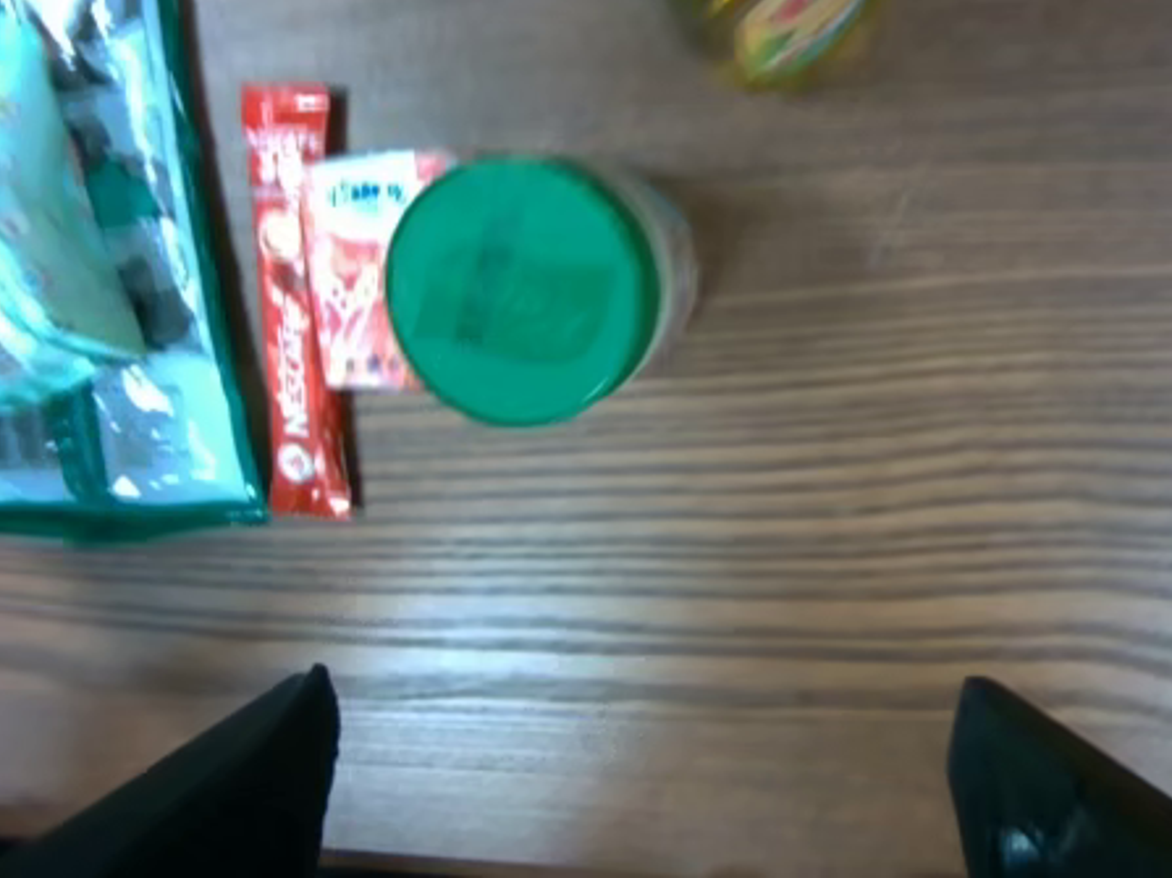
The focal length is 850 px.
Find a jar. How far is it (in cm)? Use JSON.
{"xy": [541, 260], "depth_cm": 19.9}
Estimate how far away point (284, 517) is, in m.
0.335
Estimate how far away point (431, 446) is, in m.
0.312
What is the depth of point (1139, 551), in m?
0.263
